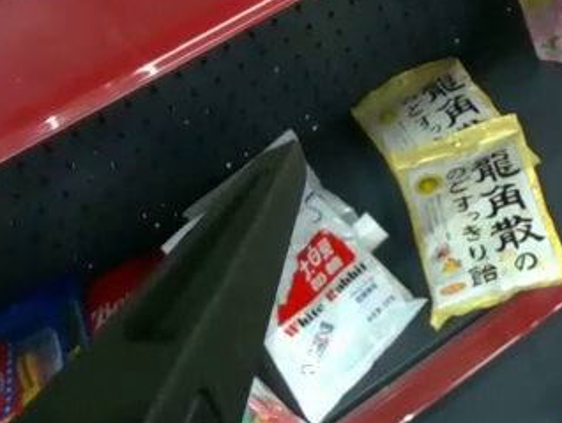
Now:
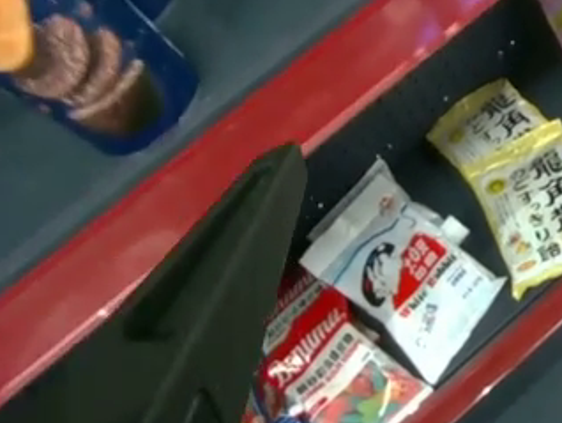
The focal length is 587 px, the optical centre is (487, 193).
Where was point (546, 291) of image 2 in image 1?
[473, 322]
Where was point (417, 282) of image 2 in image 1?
[313, 292]
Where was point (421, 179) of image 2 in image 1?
[337, 163]
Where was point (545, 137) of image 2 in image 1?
[495, 133]
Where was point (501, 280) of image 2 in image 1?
[418, 302]
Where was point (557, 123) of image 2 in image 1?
[512, 118]
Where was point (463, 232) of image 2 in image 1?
[380, 236]
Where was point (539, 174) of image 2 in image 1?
[483, 177]
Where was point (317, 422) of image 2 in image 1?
out of view
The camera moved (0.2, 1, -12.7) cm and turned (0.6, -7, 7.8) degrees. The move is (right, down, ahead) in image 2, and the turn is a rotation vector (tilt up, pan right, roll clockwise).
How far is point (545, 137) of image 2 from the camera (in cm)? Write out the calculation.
Same point in image 1: (495, 133)
Lens distortion: small
Without the rotation = (495, 133) rotated by (-0.6, 7, -7.8) degrees = (559, 133)
Parallax in x = 559 - 545 = 14 px
Pixels from centre = 559 - 487 = 72 px
Depth = (focal length * move right - pixels from centre * move ahead) / parallax = (587 * 0.2 - 72 * (-12.7)) / 14 = (117.4 - (-914.4)) / 14 = 1031.8 / 14 = 73.7 cm
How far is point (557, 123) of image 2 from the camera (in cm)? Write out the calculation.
Same point in image 1: (512, 118)
Lens distortion: small
Without the rotation = (512, 118) rotated by (-0.6, 7, -7.8) degrees = (574, 116)
Parallax in x = 574 - 557 = 17 px
Pixels from centre = 574 - 487 = 87 px
Depth = (focal length * move right - pixels from centre * move ahead) / parallax = (587 * 0.2 - 87 * (-12.7)) / 17 = (117.4 - (-1104.9)) / 17 = 1222.3 / 17 = 71.9 cm
